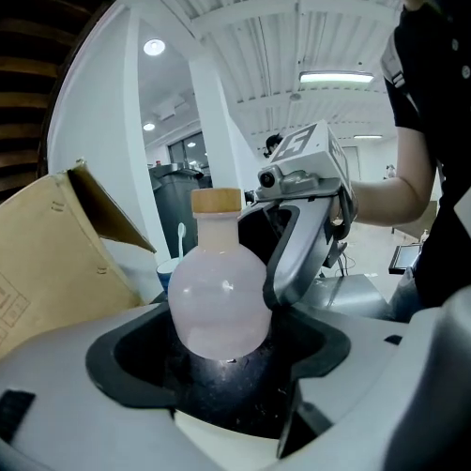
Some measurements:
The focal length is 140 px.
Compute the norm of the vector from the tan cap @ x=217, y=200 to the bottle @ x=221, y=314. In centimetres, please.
about 5.4 centimetres
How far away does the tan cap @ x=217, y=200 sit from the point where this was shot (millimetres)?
about 64 millimetres
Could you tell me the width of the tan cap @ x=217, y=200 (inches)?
about 0.4 inches
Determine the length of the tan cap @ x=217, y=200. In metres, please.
about 0.024 metres
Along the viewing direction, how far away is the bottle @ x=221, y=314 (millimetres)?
about 62 millimetres
